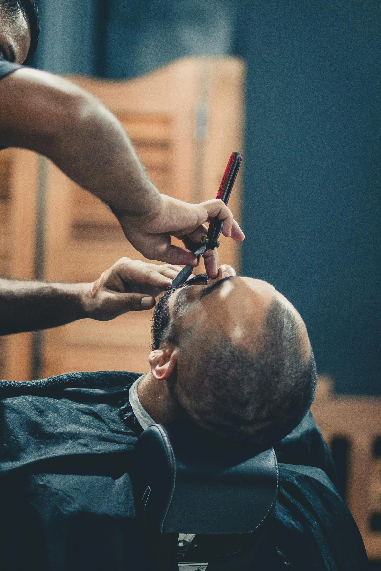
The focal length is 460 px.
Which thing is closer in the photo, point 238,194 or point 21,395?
point 21,395

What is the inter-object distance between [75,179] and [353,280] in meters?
2.49

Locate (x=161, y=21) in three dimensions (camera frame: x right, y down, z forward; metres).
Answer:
(-0.18, -1.65, 2.88)

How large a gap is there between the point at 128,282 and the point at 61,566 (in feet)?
2.54

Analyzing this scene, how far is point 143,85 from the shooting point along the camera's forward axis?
272cm

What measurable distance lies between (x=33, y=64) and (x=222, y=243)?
1675 millimetres

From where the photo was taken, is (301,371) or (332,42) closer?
(301,371)

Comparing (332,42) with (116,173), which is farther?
(332,42)

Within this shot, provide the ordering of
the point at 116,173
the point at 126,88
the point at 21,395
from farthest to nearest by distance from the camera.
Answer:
the point at 126,88 > the point at 21,395 > the point at 116,173

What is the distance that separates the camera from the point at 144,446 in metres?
1.06

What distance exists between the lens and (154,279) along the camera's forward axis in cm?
134

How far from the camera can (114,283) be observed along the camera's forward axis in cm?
146

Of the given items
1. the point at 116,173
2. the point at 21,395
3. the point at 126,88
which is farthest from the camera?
the point at 126,88

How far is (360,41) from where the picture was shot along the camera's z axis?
296 centimetres

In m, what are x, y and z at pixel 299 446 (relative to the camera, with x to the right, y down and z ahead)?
(0.34, 0.50, 1.43)

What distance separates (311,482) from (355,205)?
2.15 metres

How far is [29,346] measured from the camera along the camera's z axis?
2.77 m

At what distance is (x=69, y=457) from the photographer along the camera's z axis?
45.4 inches

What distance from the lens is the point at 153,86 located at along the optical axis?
107 inches

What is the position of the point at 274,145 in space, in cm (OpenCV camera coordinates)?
(54, -91, 300)

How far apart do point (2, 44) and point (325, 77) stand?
7.47 feet

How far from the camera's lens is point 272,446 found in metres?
1.17

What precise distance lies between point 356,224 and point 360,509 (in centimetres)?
172
